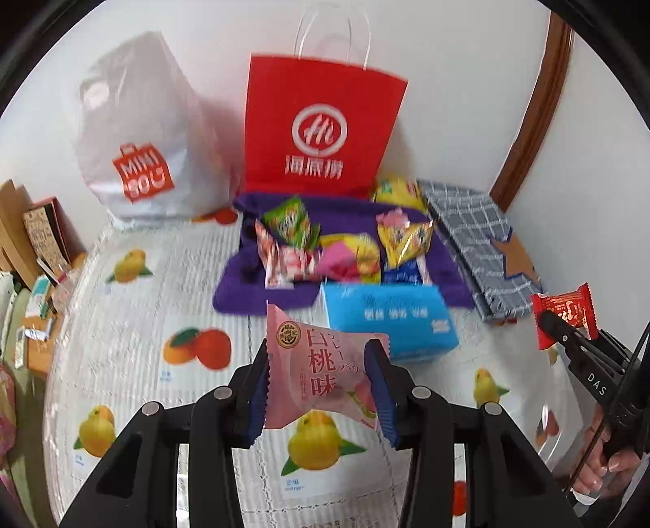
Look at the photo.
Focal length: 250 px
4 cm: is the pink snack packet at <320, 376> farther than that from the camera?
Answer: yes
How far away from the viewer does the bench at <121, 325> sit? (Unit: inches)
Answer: Its depth is about 9.4 in.
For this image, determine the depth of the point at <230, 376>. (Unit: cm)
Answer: Close to 24.0 cm.
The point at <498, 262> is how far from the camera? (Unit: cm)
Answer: About 43.4 cm.
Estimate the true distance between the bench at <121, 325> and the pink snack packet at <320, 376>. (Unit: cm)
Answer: Close to 28.9 cm.
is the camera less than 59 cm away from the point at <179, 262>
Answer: yes
